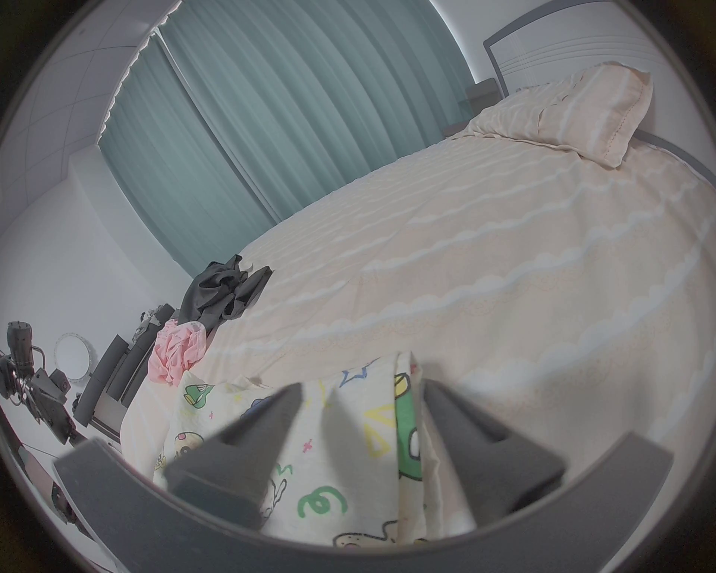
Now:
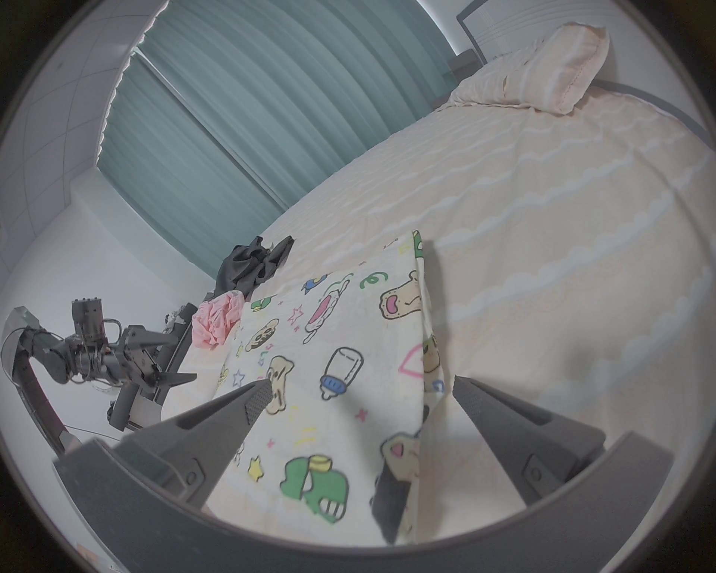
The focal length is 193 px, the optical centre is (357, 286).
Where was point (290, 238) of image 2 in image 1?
[267, 269]
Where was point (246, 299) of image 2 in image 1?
[208, 338]
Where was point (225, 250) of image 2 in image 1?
[208, 256]
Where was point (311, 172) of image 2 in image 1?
[309, 187]
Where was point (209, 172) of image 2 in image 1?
[204, 171]
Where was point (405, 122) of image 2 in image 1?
[414, 146]
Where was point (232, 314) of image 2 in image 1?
[190, 353]
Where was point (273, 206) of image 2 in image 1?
[266, 217]
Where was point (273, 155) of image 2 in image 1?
[272, 163]
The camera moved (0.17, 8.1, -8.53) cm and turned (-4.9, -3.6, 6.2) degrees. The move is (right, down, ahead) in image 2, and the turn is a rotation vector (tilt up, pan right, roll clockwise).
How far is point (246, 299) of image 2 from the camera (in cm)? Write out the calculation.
In image 1: (208, 338)
Lens distortion: too large to triangulate
Estimated depth ≈ 49.5 cm
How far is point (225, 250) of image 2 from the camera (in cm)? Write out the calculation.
In image 1: (208, 256)
Lens distortion: too large to triangulate
Estimated depth ≈ 188.3 cm
